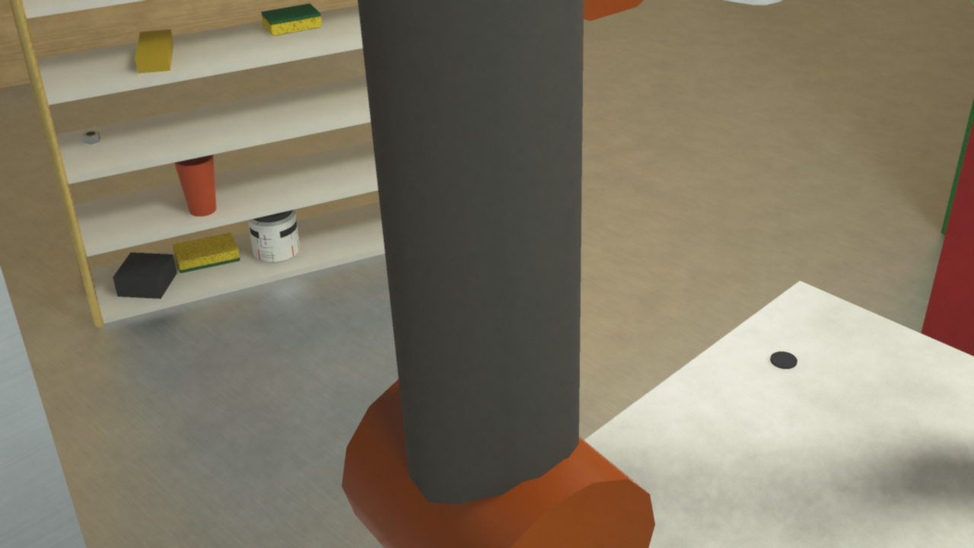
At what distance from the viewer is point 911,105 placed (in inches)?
104.85

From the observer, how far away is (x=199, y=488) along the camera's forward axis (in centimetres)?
160.7

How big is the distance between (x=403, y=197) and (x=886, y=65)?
9.235ft

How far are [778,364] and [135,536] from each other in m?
1.074

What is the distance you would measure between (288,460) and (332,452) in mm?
65

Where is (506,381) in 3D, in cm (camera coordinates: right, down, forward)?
(0.6, 3.3, 34.2)

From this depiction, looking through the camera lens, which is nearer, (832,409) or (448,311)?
(448,311)

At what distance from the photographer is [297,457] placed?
1.659m

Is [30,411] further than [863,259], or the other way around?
[863,259]

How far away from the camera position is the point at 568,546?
0.375m

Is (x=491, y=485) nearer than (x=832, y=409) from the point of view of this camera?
Yes

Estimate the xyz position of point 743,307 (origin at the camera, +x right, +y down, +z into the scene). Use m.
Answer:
(0.457, 0.060, 1.966)

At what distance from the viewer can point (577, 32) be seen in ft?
0.985

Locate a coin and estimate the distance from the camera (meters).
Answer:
[783,360], 0.764 meters

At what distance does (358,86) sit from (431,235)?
1.815 metres

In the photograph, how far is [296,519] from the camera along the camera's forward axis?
1.552 metres

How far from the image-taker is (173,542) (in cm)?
151.9

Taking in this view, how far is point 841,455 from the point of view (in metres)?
0.686
